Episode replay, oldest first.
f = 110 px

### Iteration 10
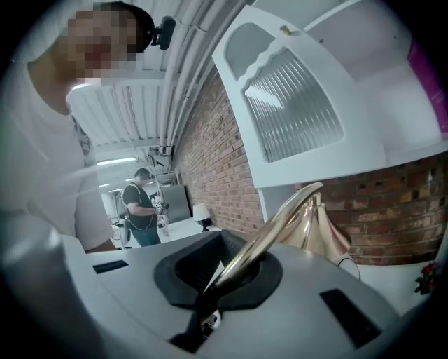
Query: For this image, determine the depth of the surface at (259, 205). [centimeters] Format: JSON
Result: {"result_cm": 70.7}
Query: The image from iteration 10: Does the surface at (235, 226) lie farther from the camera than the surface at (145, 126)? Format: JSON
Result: {"result": false}
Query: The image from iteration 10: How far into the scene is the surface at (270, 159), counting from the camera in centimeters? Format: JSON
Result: {"result_cm": 25.5}

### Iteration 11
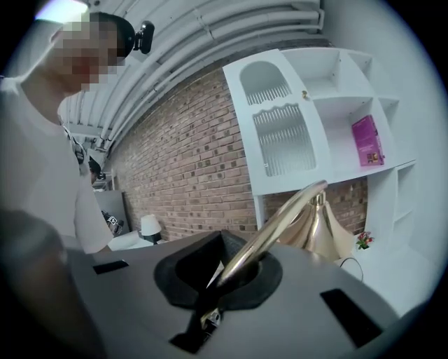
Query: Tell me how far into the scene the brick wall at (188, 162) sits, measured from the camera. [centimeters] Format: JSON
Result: {"result_cm": 90.7}
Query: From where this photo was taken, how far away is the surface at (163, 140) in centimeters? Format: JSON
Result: {"result_cm": 104.3}
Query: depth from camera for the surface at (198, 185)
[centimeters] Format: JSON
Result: {"result_cm": 87.3}
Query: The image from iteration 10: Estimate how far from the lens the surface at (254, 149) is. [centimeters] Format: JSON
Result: {"result_cm": 28.5}
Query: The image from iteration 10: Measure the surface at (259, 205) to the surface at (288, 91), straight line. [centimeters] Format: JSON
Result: {"result_cm": 66.9}
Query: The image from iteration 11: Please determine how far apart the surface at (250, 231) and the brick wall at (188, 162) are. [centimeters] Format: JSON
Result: {"result_cm": 76.2}
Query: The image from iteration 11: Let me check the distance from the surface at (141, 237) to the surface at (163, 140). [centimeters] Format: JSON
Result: {"result_cm": 134.7}
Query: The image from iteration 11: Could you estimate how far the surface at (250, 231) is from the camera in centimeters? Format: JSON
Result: {"result_cm": 71.4}
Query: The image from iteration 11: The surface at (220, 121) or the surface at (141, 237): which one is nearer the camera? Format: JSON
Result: {"result": "surface at (220, 121)"}
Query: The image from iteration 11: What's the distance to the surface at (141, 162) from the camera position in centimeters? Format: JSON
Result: {"result_cm": 125.4}
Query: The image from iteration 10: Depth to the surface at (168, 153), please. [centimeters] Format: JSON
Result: {"result_cm": 293.1}
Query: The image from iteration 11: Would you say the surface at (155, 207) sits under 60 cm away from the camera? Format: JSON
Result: {"result": false}
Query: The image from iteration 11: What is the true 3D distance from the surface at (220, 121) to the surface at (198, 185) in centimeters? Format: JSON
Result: {"result_cm": 55.4}
